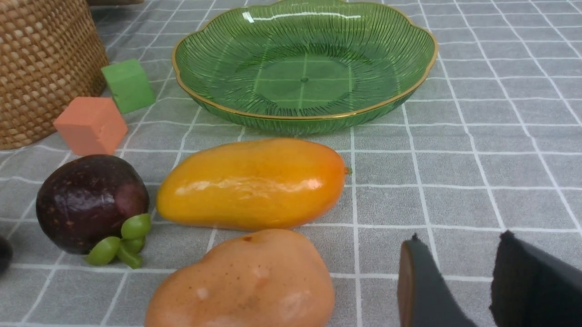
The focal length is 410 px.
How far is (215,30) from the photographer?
44.9 cm

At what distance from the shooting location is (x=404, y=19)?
0.435 meters

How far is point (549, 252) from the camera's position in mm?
257

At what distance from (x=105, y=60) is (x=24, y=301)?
0.274 m

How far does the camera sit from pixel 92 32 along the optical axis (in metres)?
0.413

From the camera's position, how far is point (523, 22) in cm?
49.9

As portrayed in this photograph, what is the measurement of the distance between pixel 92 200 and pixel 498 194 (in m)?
0.266

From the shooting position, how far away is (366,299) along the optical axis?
0.784 ft

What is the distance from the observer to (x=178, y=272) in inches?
7.53

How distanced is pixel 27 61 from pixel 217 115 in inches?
6.18

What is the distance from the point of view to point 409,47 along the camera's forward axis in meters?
0.421

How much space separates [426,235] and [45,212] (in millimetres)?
232

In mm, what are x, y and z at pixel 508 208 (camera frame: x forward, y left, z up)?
(284, -143, -26)

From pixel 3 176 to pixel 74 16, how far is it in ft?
0.514

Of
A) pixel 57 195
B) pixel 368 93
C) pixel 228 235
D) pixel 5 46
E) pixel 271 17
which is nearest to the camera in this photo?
pixel 57 195

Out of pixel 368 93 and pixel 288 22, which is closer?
pixel 368 93

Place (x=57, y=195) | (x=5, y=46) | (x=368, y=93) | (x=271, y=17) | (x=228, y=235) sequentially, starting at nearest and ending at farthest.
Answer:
(x=57, y=195) < (x=228, y=235) < (x=5, y=46) < (x=368, y=93) < (x=271, y=17)

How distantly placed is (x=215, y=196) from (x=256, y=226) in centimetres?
3.1

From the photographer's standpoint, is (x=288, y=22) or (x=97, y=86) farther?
(x=288, y=22)

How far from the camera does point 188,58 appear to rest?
40.7 cm

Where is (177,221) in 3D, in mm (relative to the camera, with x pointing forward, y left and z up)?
(259, 77, -32)

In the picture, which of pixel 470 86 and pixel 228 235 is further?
pixel 470 86

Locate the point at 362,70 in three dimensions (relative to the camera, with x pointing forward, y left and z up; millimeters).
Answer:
(433, -66, 106)
